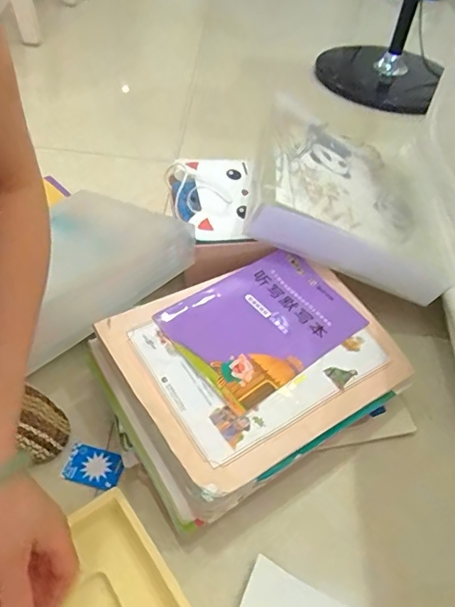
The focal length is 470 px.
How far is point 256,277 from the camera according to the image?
0.55 metres

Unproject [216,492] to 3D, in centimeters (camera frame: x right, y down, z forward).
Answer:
(-0.9, 15.2, 37.6)

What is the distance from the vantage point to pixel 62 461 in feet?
1.60

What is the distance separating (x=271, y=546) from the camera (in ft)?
1.46

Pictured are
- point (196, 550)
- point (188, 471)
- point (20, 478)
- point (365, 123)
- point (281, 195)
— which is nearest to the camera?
point (20, 478)

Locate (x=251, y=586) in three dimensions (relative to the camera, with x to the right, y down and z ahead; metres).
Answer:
(0.021, 0.250, 0.414)

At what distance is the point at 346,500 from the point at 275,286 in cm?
24.5

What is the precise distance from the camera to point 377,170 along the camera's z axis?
67.5 centimetres

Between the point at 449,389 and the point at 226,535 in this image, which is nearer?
the point at 226,535

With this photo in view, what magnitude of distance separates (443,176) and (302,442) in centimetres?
45.5

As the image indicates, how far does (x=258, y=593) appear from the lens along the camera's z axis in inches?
16.32

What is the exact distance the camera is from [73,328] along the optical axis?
557mm

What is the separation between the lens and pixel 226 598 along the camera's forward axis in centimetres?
41.2

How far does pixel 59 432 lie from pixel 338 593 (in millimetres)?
312

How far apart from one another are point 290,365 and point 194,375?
9.9 cm

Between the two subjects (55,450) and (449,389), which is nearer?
(55,450)

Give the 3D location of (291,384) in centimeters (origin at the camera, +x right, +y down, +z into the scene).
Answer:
(6.4, 8.0, 46.4)

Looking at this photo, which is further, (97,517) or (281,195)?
(281,195)

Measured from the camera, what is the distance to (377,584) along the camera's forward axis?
43.9 cm

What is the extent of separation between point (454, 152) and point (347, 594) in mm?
548

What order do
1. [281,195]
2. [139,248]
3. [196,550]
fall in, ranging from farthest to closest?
[139,248] → [281,195] → [196,550]

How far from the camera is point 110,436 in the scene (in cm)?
50.4

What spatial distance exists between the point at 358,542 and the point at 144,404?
257 millimetres
